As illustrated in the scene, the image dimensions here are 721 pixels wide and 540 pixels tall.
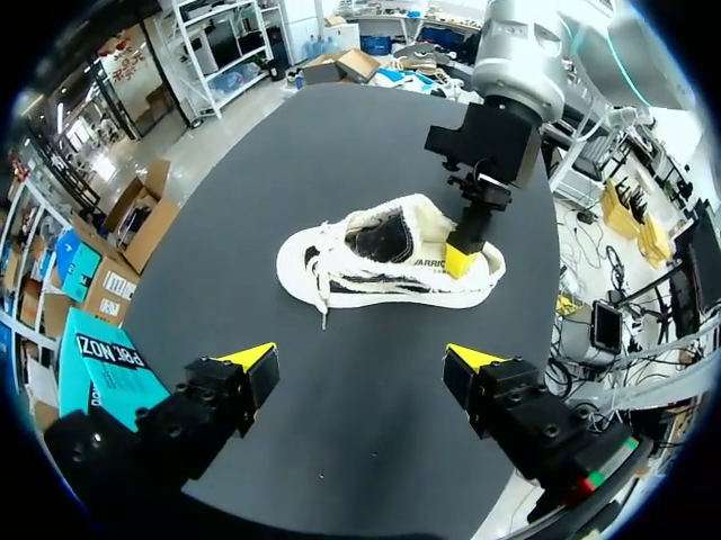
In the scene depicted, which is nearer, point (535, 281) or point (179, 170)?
point (535, 281)

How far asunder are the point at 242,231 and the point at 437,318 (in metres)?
0.308

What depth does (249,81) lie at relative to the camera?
7.041ft

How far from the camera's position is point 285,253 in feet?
0.844

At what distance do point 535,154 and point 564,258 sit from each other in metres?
1.433

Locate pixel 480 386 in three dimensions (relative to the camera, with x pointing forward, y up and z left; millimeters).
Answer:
(64, -40, -39)

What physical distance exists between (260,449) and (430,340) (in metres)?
0.250

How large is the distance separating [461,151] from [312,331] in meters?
0.247

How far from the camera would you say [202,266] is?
12.54 inches

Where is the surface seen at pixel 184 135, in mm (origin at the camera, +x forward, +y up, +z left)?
(2053, 1646, 2274)

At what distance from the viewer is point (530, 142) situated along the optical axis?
0.473 ft

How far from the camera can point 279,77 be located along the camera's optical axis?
2.359 metres

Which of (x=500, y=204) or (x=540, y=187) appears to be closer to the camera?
(x=500, y=204)

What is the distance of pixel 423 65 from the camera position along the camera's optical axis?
0.854m

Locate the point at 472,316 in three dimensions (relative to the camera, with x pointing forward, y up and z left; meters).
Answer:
(0.261, -0.063, -0.132)

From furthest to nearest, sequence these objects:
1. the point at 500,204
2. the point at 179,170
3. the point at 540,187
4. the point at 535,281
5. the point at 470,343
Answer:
1. the point at 179,170
2. the point at 540,187
3. the point at 535,281
4. the point at 470,343
5. the point at 500,204

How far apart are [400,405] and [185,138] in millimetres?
3294

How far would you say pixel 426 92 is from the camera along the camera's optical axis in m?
0.835

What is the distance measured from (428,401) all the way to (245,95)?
3564 millimetres

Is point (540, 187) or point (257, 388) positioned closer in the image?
point (257, 388)

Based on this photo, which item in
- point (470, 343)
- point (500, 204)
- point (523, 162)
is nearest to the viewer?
point (523, 162)

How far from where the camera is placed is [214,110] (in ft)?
6.397

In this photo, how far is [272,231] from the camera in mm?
332
